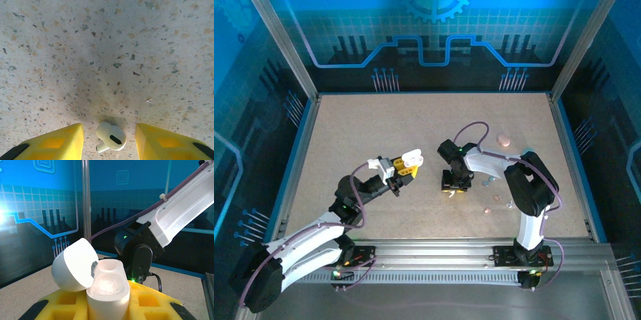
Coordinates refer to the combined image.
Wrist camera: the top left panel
tool tip to the white earbud near (110, 137), distance please
(in inches)
-> 0.2 in.
